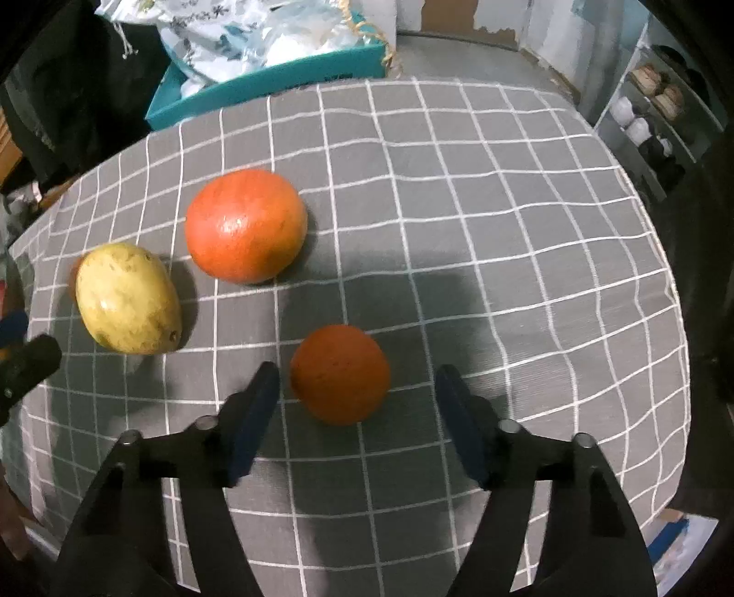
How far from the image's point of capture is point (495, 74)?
36.4cm

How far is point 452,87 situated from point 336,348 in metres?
0.230

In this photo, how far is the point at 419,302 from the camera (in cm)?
15.2

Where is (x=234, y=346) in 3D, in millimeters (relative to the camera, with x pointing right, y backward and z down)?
(-70, -153, 29)

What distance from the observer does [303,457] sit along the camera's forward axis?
12.9 centimetres

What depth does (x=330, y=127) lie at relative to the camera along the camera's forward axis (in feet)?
0.585

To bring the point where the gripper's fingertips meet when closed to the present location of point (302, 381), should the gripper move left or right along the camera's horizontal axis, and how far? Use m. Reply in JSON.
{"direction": "left", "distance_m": 0.023}

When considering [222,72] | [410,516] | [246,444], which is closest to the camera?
[246,444]

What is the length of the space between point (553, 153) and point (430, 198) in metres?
0.121

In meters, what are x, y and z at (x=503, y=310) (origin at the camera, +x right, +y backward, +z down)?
(0.084, -0.145, 0.007)

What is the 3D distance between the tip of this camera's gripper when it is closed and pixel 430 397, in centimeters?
4.1

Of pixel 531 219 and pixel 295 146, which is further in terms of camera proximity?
pixel 295 146

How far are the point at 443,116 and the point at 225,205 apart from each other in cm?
17.6

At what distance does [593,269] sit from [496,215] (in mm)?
77

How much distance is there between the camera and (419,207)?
16.9 centimetres

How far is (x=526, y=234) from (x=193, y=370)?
0.737 ft

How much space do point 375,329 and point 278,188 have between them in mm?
88

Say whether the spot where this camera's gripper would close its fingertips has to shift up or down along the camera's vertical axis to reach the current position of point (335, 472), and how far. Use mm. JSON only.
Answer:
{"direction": "down", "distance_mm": 53}

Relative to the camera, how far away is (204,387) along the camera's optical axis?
0.145 metres

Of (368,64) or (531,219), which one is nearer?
(531,219)

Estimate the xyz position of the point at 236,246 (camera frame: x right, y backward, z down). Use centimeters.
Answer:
(-5.3, -11.8, -2.3)

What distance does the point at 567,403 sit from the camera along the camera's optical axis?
0.386 feet

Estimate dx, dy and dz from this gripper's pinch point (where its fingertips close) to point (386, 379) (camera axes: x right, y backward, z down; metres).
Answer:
(0.012, 0.015, -0.002)

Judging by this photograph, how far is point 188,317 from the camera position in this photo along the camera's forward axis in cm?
16.0

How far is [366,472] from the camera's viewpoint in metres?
0.124

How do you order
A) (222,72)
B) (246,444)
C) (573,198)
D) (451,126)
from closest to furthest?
(246,444) < (573,198) < (451,126) < (222,72)
